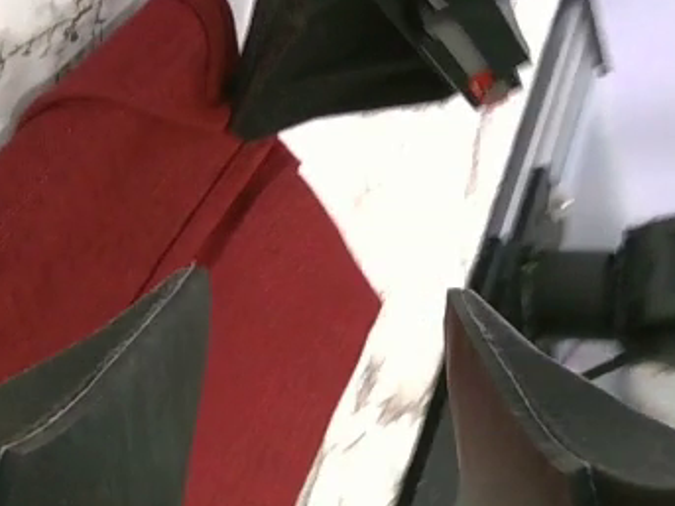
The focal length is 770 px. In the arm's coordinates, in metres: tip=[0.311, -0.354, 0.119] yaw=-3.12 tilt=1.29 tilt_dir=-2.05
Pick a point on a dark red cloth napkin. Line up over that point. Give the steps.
Dark red cloth napkin: pixel (121, 184)
Going straight down, the gripper lands at: (39, 305)
Offset right in the image ≈ 0.024 m
Offset up in the image ≈ 0.034 m
Image right, in the arm's axes = (cos(yaw), sin(yaw)) = (cos(-3.12), sin(-3.12)) = (-1.000, -0.022)
Image up, in the arm's axes = (-sin(yaw), cos(yaw)) = (0.022, -1.000)
Move = offset right × image right + offset up × image up = 0.024 × (-1.000, -0.022) + 0.034 × (0.022, -1.000) = (-0.023, -0.035) m
Goal = tip + move = (0.311, -0.354) + (-0.023, -0.035) = (0.288, -0.389) m
Distance to move = √((-0.023)² + (-0.035)²) = 0.042 m
Lined up before moving (within 0.02 m)? 0.042 ≥ 0.02, so no
